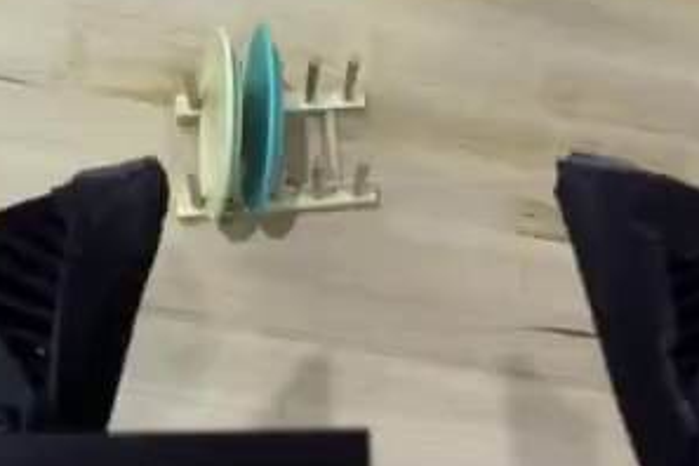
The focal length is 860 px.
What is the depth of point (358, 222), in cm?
56.1
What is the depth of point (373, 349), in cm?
53.0
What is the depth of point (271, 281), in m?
0.540
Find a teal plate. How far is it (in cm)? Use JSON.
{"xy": [264, 67], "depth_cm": 48.6}
